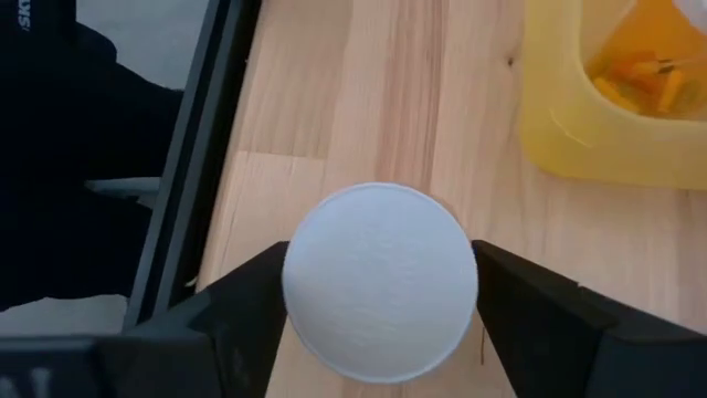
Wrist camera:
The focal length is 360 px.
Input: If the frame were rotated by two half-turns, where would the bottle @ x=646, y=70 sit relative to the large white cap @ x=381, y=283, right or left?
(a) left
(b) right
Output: b
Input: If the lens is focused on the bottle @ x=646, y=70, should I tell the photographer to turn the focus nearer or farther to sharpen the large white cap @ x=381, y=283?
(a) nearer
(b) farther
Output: a
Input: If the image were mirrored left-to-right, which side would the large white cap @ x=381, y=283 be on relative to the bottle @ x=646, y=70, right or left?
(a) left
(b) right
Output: b
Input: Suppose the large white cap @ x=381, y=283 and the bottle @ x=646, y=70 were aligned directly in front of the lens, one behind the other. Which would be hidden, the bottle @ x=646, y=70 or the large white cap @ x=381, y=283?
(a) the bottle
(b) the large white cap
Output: a
